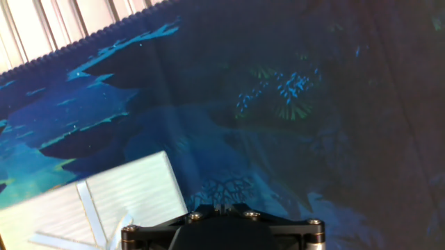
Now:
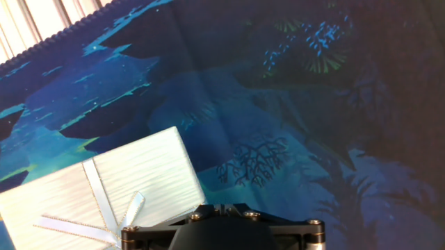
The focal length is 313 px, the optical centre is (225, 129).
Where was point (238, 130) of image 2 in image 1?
[208, 165]
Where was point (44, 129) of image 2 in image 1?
[24, 146]
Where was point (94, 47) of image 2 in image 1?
[78, 73]
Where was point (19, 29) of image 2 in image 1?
[6, 48]
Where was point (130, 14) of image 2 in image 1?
[114, 45]
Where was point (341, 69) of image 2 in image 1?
[306, 117]
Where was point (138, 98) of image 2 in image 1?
[115, 125]
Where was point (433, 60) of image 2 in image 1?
[392, 118]
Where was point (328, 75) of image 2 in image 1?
[295, 122]
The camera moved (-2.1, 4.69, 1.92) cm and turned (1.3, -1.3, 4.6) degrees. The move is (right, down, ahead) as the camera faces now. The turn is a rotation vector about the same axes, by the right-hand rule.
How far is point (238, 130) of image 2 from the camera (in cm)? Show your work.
Match in image 1: (208, 165)
Lens distortion: small
Without the rotation = (208, 165) rotated by (-1.3, 1.3, -4.6) degrees = (218, 173)
Shift in y = 173 - 130 = 43 px
Pixels from centre = 173 - 129 = 44 px
Depth = (focal length * move down - pixels from centre * move ahead) / shift = (313 * 4.69 - 44 * 1.92) / 43 = (1467.97 - 84.48) / 43 = 1383.49 / 43 = 32.2 cm
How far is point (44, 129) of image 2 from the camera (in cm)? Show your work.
Match in image 1: (24, 146)
Lens distortion: small
Without the rotation = (24, 146) rotated by (-1.3, 1.3, -4.6) degrees = (36, 168)
Shift in y = 168 - 129 = 39 px
Pixels from centre = 168 - 129 = 39 px
Depth = (focal length * move down - pixels from centre * move ahead) / shift = (313 * 4.69 - 39 * 1.92) / 39 = (1467.97 - 74.88) / 39 = 1393.09 / 39 = 35.7 cm
